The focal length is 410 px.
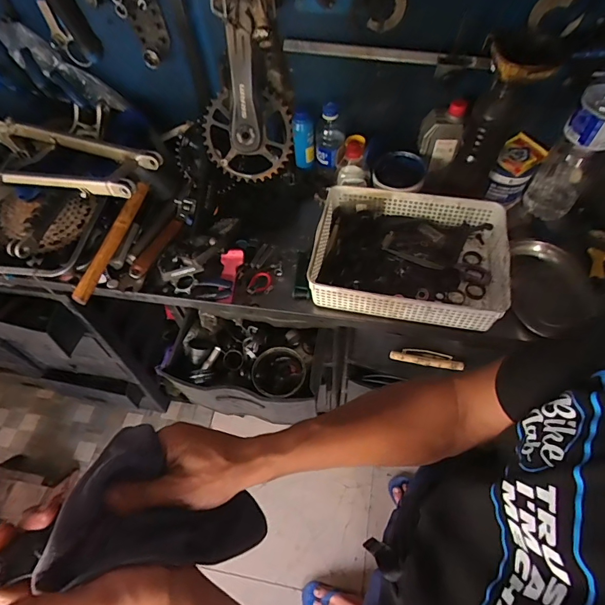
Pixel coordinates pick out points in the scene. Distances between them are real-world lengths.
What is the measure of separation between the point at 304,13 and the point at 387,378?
2.334ft

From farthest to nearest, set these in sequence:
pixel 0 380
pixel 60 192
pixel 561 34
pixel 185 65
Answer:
pixel 0 380 > pixel 185 65 > pixel 60 192 > pixel 561 34

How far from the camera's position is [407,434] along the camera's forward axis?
407 mm

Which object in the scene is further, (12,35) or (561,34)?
(12,35)

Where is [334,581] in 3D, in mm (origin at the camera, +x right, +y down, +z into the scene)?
(98, 849, 1238)

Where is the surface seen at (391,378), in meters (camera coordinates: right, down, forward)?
(0.194, 0.165, 0.886)

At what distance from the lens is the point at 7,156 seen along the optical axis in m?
0.94

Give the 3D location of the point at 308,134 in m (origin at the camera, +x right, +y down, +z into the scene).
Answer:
(0.014, -0.358, 0.865)

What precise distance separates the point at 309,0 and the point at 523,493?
0.76m

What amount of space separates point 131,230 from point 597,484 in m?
0.83

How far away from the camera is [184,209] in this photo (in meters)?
0.86

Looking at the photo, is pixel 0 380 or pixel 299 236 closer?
pixel 299 236

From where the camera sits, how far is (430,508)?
1.428 ft

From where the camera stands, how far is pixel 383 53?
0.72m

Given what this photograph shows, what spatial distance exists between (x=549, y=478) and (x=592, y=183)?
0.74 metres

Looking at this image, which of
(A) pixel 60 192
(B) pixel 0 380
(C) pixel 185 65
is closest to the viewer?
(A) pixel 60 192

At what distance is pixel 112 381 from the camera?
4.304 feet

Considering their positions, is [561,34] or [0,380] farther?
[0,380]

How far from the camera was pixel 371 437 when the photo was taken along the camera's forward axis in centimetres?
40.3

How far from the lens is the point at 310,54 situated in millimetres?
756

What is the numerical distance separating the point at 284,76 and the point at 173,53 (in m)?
0.35

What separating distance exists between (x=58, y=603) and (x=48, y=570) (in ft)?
0.12

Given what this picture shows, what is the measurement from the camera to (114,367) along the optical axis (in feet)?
4.05
